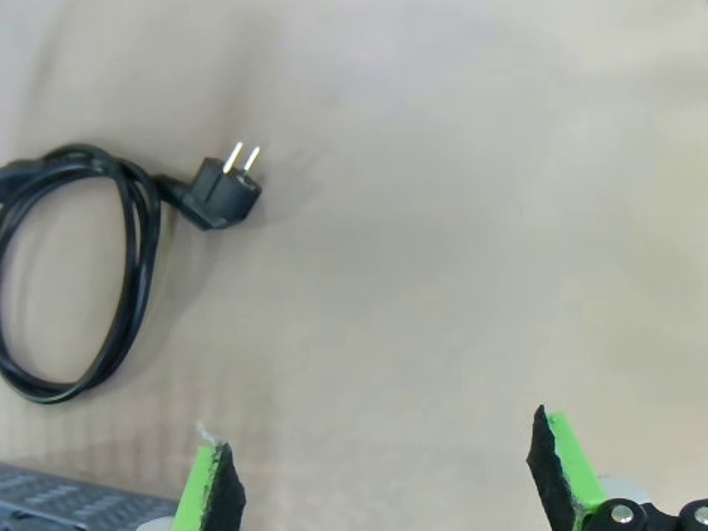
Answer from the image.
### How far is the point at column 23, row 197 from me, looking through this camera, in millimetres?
It's 309 mm away.

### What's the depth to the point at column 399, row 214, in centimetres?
31.2 cm or so.

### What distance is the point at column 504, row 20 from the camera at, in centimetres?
It's roughly 33.7 cm from the lens.

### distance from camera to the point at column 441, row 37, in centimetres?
Somewhere near 33.4 cm.

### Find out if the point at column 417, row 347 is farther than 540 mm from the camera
no

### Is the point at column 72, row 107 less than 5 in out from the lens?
no

